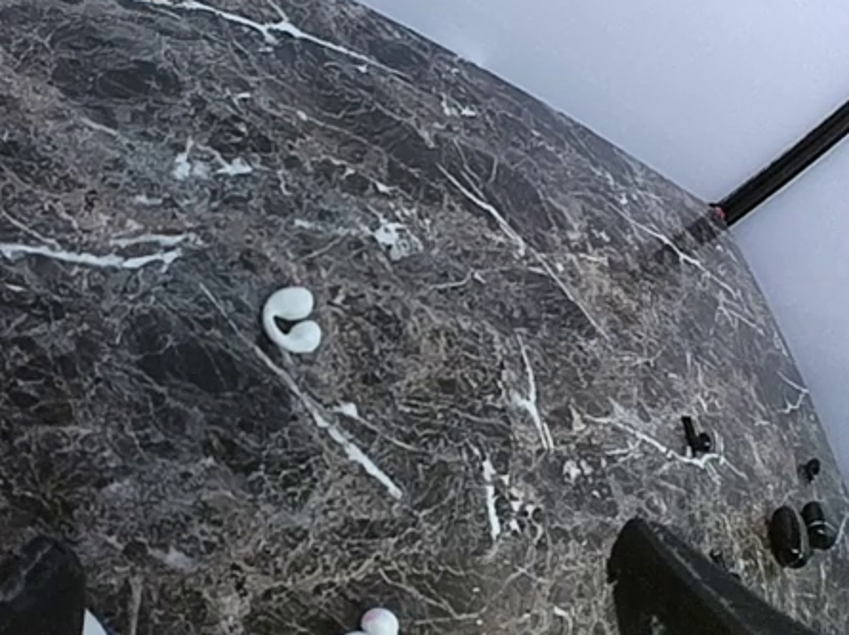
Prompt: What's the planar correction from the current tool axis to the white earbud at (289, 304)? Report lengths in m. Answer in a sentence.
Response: It's 0.022 meters left and 0.047 meters down in the gripper's frame.

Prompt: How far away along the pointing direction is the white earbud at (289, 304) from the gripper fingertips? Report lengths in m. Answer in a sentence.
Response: The gripper's remaining advance to be level with the white earbud at (289, 304) is 0.166 meters.

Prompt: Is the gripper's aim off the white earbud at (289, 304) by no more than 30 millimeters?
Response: no

